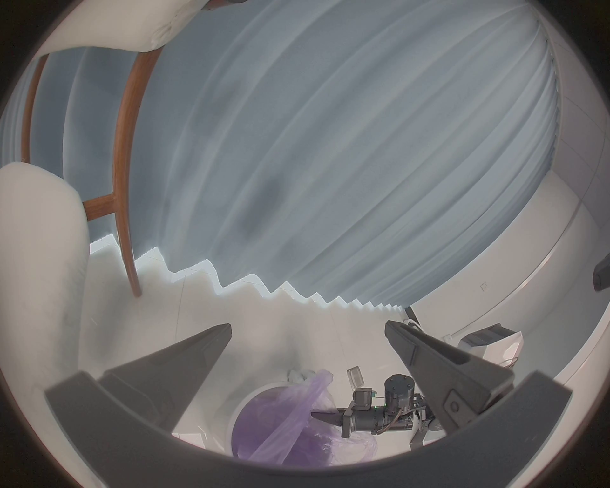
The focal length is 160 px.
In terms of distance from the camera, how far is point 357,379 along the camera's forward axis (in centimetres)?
71.4

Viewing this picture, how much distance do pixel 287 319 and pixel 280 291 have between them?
149 millimetres

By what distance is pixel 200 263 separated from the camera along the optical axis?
2.006 feet

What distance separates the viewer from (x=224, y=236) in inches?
21.14

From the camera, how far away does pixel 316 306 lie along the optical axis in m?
0.918

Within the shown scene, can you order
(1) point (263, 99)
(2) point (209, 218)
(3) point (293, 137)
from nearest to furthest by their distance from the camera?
(1) point (263, 99)
(3) point (293, 137)
(2) point (209, 218)

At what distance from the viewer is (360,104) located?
0.867ft

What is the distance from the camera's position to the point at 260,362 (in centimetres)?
52.0

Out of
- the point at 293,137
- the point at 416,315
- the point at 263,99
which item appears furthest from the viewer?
the point at 416,315

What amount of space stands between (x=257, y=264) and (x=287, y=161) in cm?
43.0

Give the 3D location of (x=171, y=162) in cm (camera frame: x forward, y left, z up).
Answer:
(31.7, 33.5, 20.6)

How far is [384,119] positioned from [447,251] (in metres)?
0.995

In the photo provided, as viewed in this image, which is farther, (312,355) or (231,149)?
(312,355)

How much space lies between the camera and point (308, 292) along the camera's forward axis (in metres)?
0.839

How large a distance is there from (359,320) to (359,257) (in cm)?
65.9

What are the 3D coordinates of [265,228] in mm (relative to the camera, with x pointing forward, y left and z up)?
(433, 104, 43)

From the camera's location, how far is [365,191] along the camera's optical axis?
18.34 inches

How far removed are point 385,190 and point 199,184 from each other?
48.5 cm

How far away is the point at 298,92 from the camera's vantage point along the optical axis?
269 mm

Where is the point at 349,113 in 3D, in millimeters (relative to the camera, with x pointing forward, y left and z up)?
(279, -93, 271)

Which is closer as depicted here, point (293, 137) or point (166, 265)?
point (293, 137)

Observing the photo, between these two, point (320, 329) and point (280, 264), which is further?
point (320, 329)

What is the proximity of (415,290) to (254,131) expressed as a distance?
171.4 cm
